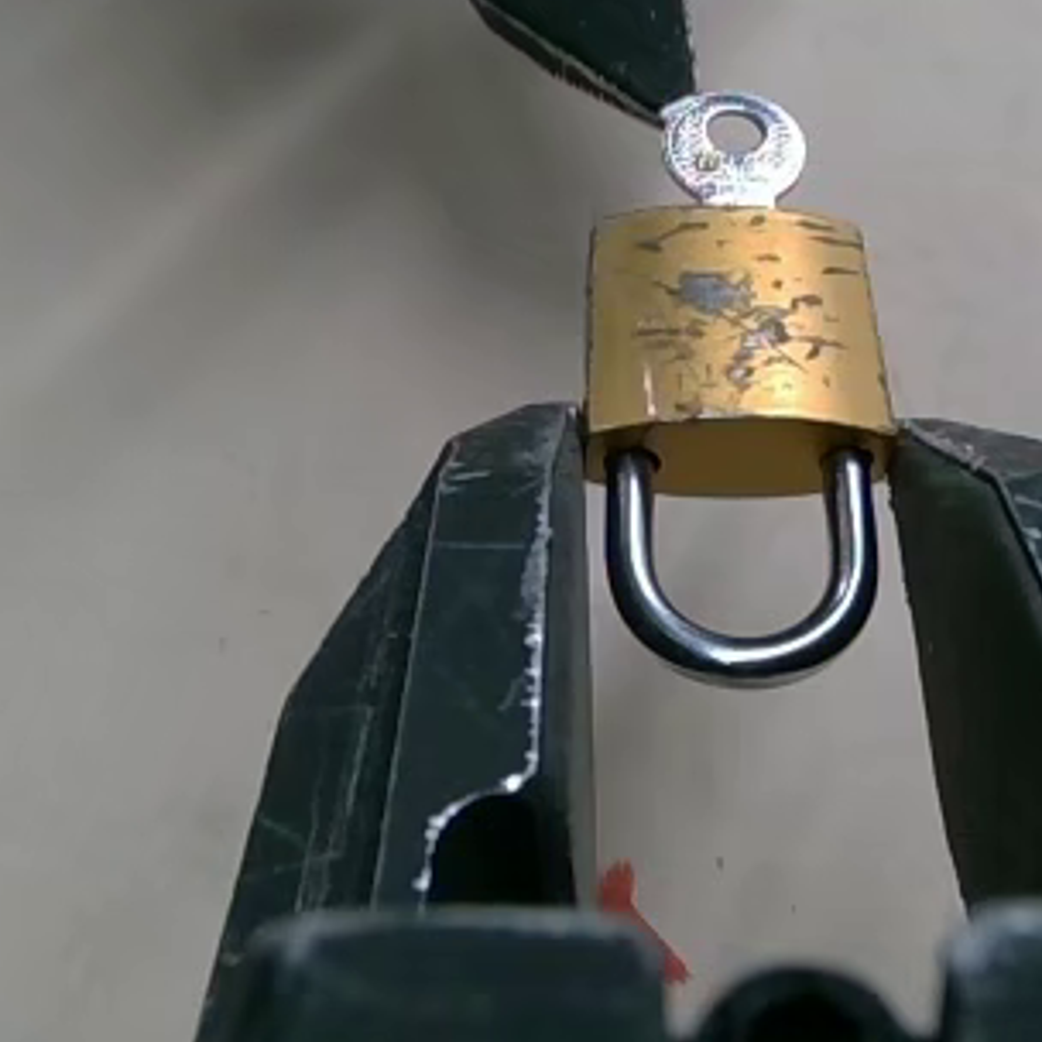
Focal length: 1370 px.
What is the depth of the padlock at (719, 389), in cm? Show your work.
True size ≈ 2.3 cm
Edge pixels: (587, 389), (886, 389)
Size in pixels = 886 − 587 = 299 px
Distance = focal length × true size ÷ size in pixels = 1370 × 2.3 ÷ 299 = 10.5 cm
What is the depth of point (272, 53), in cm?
21.3
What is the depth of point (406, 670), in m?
0.068
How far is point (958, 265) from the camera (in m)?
0.231
